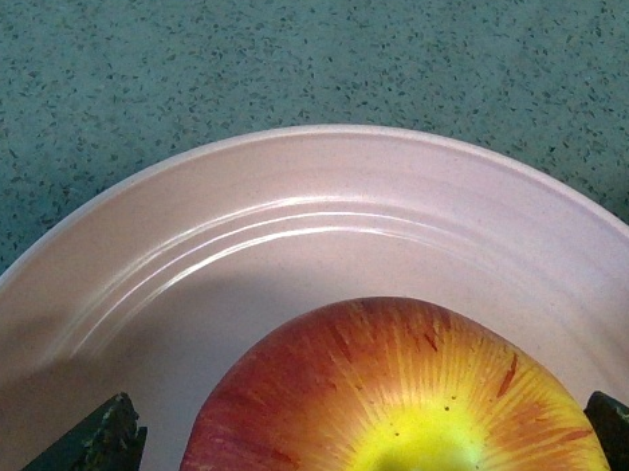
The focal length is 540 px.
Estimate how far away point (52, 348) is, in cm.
12.6
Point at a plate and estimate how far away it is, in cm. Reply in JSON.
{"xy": [247, 232], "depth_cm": 14.9}
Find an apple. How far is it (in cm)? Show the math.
Position in the image: (385, 454)
Edges: (185, 449), (601, 449)
Size in the image = 601 − 185 = 416 px
Physical size ≈ 6.1 cm
Depth = focal length × physical size ÷ size in the image = 540 × 6.1 ÷ 416 = 7.9 cm
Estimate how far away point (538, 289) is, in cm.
14.6
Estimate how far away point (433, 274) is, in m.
0.153
